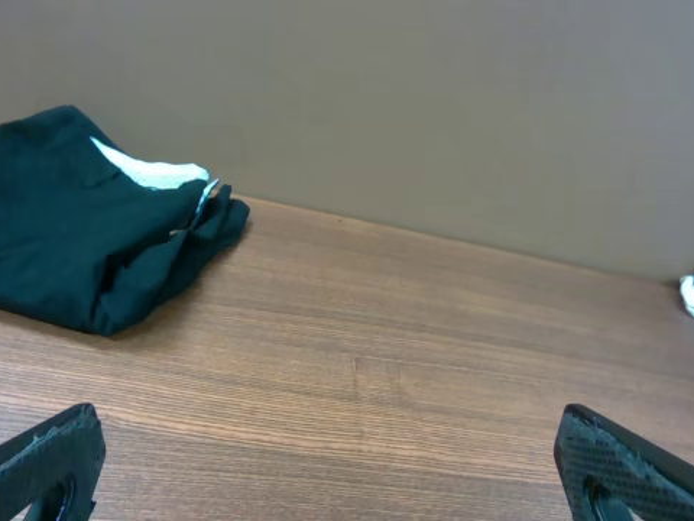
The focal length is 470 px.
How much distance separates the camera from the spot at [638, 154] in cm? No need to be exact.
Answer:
62 cm.
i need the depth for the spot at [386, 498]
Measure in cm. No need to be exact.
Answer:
28 cm.
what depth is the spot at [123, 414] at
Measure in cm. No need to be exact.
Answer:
28 cm.
